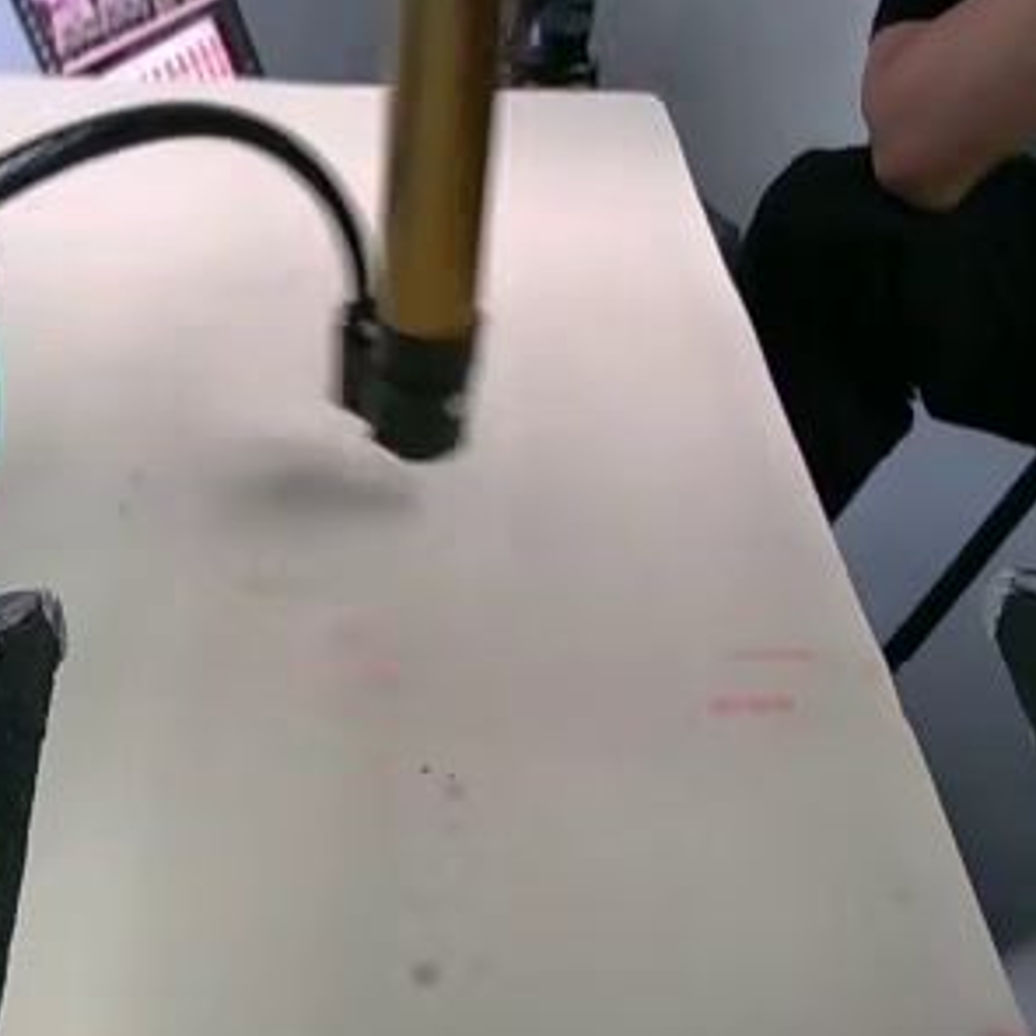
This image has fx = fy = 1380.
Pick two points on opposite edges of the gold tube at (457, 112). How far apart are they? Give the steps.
Actual span ≈ 2.2 cm
Edge pixels: (394, 107), (492, 115)
Span in the image = √((492 − 394)² + (115 − 107)²) = 98 px
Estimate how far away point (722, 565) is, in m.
0.373
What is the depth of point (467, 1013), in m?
0.249
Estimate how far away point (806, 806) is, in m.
0.297
